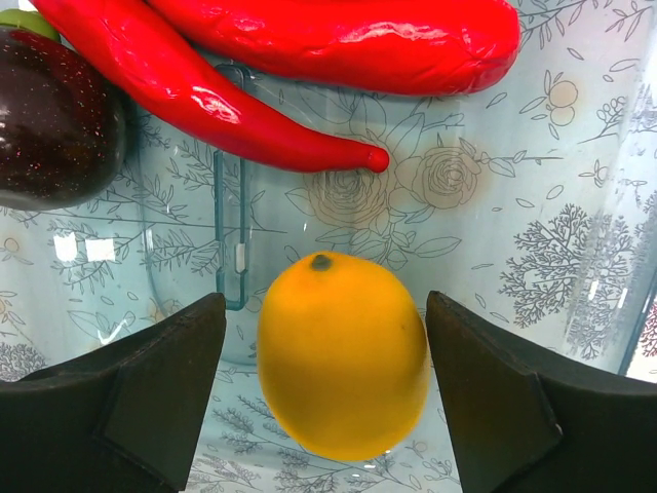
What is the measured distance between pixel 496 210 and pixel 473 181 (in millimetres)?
16

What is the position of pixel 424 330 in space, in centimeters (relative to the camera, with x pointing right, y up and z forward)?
(3.5, -2.9, 14.6)

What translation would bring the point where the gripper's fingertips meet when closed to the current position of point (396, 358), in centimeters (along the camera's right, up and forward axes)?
(2.3, -1.6, -1.9)

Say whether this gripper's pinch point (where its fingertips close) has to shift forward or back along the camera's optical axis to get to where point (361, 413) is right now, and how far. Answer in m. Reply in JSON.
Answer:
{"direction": "back", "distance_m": 0.018}

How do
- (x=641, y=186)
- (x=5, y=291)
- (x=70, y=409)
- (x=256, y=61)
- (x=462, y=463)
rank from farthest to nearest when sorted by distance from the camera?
(x=5, y=291) → (x=641, y=186) → (x=256, y=61) → (x=462, y=463) → (x=70, y=409)

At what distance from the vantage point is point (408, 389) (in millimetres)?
134

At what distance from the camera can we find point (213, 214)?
0.186m

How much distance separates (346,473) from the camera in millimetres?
227

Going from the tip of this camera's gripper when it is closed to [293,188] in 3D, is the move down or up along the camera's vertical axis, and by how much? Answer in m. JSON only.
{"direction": "up", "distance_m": 0.046}

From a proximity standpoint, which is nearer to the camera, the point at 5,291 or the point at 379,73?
the point at 379,73

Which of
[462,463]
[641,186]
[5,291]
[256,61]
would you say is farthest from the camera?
[5,291]

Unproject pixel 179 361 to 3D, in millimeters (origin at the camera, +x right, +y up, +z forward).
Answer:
(-39, -29, 104)

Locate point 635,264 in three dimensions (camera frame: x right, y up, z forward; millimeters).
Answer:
(129, -6, 168)

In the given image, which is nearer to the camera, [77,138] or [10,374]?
[77,138]

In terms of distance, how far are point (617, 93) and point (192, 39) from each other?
0.508 ft

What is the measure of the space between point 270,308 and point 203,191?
74 mm

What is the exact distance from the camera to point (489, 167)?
16.3 centimetres

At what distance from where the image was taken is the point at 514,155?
0.161 meters

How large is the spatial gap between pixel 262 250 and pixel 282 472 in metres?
0.137

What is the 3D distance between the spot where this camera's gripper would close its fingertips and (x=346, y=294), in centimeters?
2.0

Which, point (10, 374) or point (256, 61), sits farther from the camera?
point (10, 374)

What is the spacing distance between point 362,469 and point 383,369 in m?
0.128

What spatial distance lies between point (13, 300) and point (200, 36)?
18.5cm

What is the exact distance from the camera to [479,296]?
18.2cm

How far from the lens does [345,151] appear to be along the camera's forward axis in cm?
15.5

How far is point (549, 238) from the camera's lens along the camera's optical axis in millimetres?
169

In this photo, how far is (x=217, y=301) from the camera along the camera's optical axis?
0.138 metres
